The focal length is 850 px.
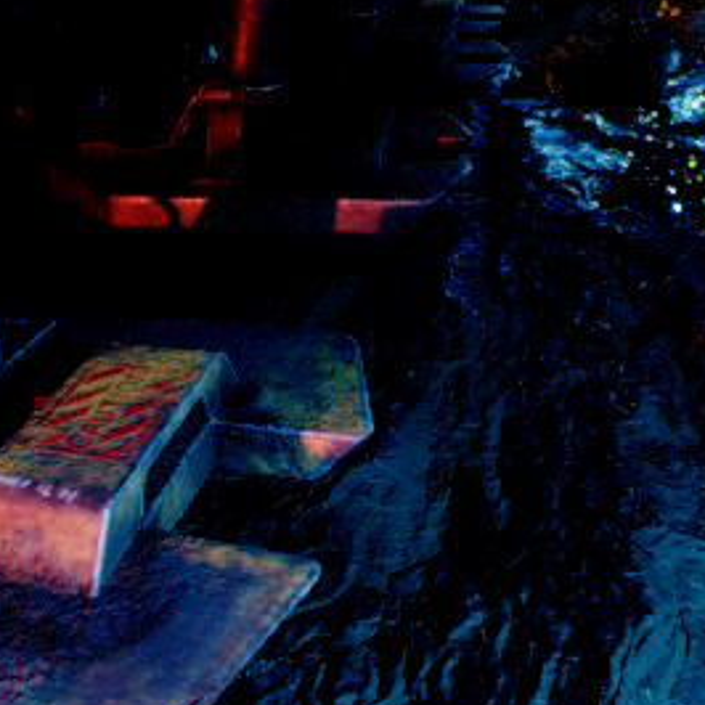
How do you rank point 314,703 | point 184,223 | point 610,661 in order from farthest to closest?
point 184,223, point 610,661, point 314,703

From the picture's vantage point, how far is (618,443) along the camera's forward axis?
249 centimetres

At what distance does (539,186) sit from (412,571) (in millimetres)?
3179

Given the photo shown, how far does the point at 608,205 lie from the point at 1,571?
3632mm

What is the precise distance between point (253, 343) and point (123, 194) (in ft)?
5.75

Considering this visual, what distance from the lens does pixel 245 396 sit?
7.76 feet

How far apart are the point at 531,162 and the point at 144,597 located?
417 cm

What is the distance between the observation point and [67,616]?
61.2 inches

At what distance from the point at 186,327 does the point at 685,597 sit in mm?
1626

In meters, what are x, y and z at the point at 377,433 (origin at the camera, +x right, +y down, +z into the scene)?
(0.06, 0.24, 2.50)

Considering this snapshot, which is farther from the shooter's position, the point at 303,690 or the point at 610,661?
the point at 610,661

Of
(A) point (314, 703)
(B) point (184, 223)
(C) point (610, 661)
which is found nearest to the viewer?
(A) point (314, 703)

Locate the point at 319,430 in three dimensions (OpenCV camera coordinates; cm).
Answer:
(-10, 21, 221)

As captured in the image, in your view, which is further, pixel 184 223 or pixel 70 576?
pixel 184 223

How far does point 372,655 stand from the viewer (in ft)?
5.55

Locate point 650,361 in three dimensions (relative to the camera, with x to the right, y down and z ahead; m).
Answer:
(0.94, 0.06, 3.00)

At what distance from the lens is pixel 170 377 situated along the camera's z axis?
7.00ft

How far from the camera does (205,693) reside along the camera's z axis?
1.41m

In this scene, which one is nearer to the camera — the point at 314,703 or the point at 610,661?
the point at 314,703

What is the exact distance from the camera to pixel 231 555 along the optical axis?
5.74 ft

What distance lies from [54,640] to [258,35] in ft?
11.7

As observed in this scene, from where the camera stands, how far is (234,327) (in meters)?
2.77

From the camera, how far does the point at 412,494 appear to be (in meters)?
2.27
